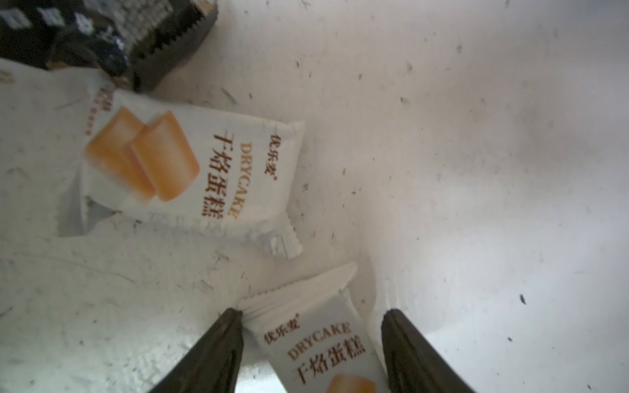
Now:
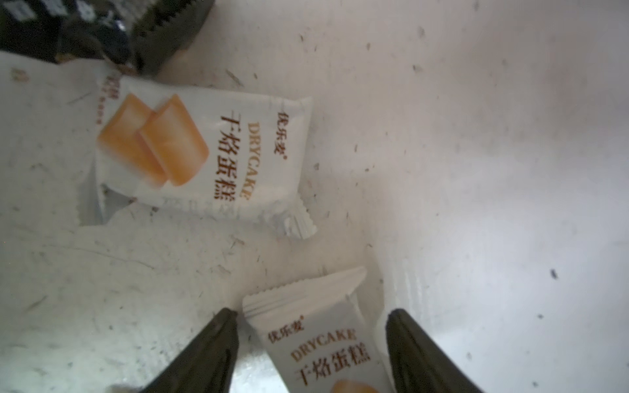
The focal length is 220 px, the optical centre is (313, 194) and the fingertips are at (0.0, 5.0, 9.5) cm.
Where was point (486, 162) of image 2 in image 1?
[465, 191]
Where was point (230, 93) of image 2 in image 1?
[224, 113]
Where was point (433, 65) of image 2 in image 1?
[419, 98]
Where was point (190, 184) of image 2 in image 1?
[178, 200]
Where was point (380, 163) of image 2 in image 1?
[367, 187]
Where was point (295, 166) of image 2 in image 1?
[285, 187]
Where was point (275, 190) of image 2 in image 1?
[264, 210]
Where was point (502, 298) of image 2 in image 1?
[476, 320]
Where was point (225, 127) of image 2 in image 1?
[218, 146]
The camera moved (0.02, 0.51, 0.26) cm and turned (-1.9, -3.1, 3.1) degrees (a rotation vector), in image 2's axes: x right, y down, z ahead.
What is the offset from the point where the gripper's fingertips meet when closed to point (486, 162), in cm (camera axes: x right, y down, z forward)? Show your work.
In image 1: (465, 191)
Lens distortion: small, but non-square pixels can throw off triangulation
Depth by eye ≈ 10.6 cm
Right of the camera = (x - centre x) * depth / focal length = (486 - 313) * 10.6 / 220 = 8.3 cm
Down from the camera = (y - centre y) * depth / focal length = (162 - 194) * 10.6 / 220 = -1.5 cm
Offset = (right, down, depth) - fingertips = (8.3, -1.5, 10.6) - (0.0, 5.0, 9.5) = (8.3, -6.5, 1.1) cm
Would closing now pinch that exact spot? no
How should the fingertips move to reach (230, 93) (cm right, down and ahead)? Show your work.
In image 1: (224, 113)
Lens distortion: small
Without the rotation = (224, 113) rotated by (1.9, 3.1, -3.1) degrees = (232, 111)
Parallax in y = 111 - 93 = 18 px
Pixels from centre = 111 - 194 = -83 px
Depth = (focal length * move down - pixels from centre * move ahead) / parallax = (220 * 0.51 - (-83) * 0.26) / 18 = (112.2 - (-21.58)) / 18 = 133.78 / 18 = 7.4 cm
Right of the camera ≈ -2.8 cm
Down from the camera ≈ -3.2 cm
Offset = (right, down, depth) - fingertips = (-2.8, -3.2, 7.4) - (0.0, 5.0, 9.5) = (-2.8, -8.2, -2.1) cm
Would closing now pinch that exact spot? no
